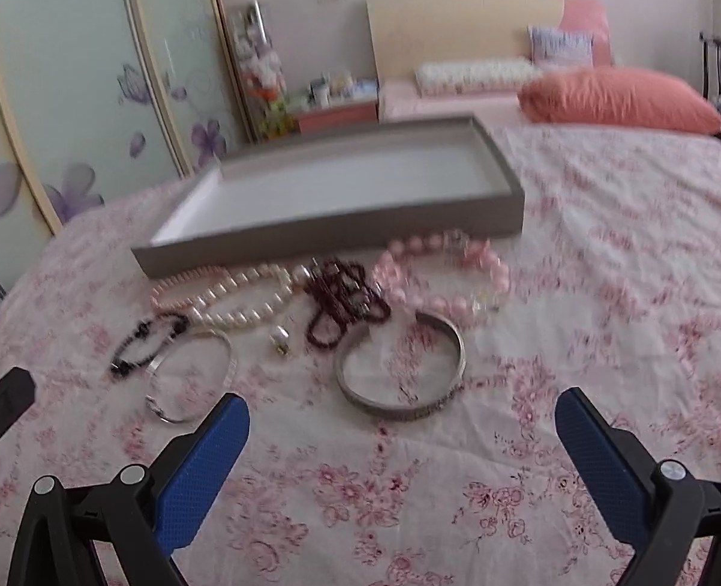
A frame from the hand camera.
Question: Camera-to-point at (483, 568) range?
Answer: That's 106 mm.

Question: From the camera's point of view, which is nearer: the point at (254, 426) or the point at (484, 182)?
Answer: Should be the point at (254, 426).

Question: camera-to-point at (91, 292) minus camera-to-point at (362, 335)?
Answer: By about 111 mm.

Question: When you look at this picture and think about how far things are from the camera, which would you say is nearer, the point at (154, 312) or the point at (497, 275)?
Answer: The point at (497, 275), by the look of it.

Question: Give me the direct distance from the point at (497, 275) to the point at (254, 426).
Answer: roughly 168 mm

